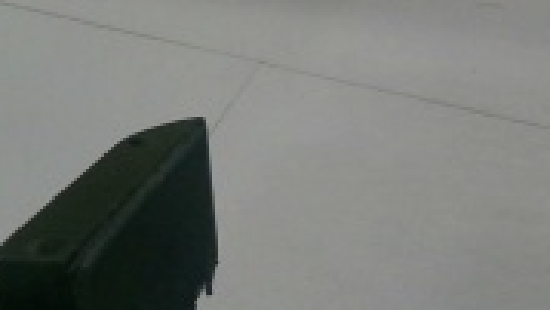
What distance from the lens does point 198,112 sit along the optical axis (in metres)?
0.194

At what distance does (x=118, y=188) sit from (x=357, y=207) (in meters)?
0.087

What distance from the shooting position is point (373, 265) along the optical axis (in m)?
0.150

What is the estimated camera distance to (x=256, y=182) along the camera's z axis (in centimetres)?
17.4

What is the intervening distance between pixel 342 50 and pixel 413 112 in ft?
0.106

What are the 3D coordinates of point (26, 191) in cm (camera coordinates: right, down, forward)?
(-6.3, 0.9, 19.3)

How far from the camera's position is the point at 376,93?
18.0 cm

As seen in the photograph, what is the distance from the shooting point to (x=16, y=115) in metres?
0.212

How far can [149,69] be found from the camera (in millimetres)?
210

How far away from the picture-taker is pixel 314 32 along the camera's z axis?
20.0 centimetres

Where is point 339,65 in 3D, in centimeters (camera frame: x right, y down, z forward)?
(1.9, -2.5, 18.9)

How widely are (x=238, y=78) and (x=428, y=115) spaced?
5.8 centimetres

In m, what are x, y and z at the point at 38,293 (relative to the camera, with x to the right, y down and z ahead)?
(-0.022, 0.013, 0.070)

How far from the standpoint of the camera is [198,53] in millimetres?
208

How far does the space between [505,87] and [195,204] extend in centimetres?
10.5

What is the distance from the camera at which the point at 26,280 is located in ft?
0.231
